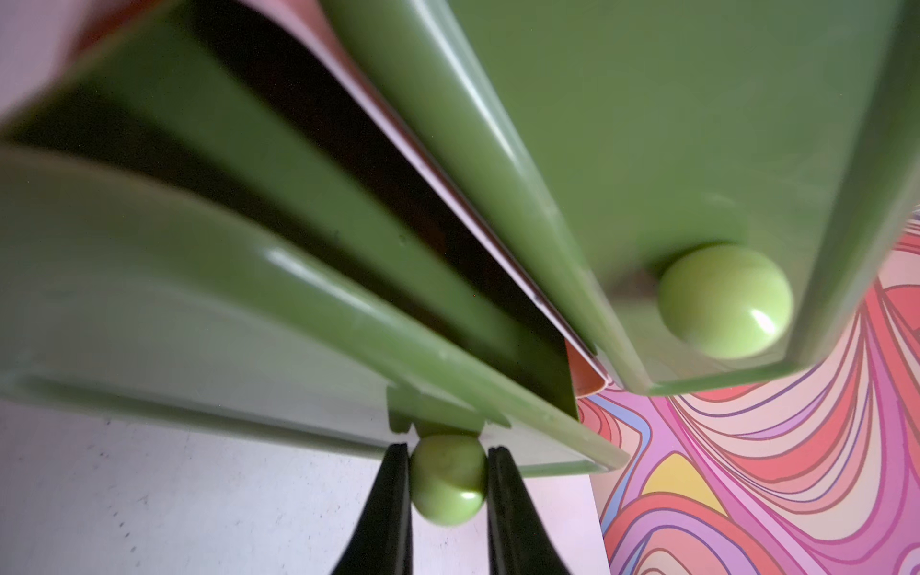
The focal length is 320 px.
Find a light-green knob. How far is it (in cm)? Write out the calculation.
Pixel: (723, 290)
Endpoints: (725, 245), (725, 358)
Size in the image = 358 − 245 = 113 px
Physical size ≈ 2.3 cm
Distance = focal length × physical size / size in the image = 320 × 2.3 / 113 = 6.5 cm
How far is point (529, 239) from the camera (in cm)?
6.2
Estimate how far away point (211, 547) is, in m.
0.13
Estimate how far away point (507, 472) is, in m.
0.08
